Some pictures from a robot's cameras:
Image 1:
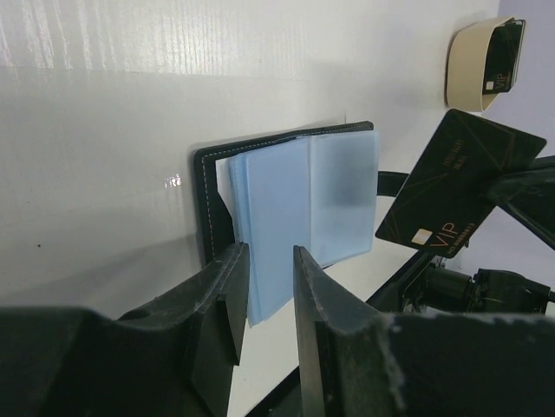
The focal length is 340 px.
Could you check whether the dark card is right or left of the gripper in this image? right
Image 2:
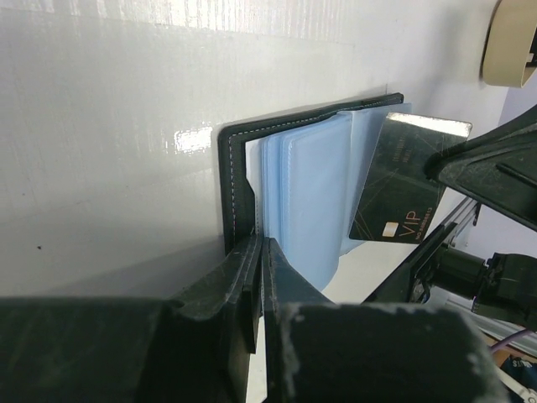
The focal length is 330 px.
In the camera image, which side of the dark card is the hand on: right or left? left
